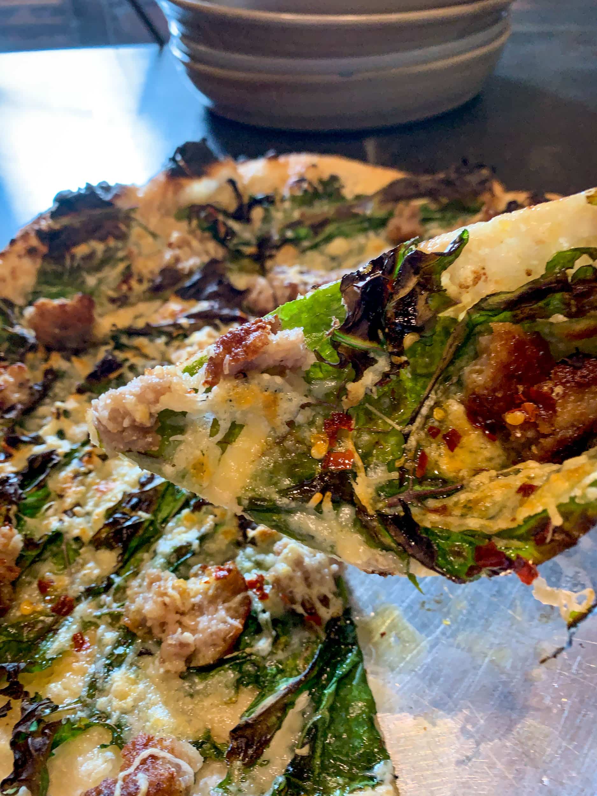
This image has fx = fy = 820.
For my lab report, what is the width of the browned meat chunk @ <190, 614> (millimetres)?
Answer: 36 millimetres
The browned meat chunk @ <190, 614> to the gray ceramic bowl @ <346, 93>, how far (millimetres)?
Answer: 273 millimetres
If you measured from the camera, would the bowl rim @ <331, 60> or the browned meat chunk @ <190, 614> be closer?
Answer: the browned meat chunk
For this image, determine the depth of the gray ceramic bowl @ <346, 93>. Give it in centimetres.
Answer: 39.9 centimetres
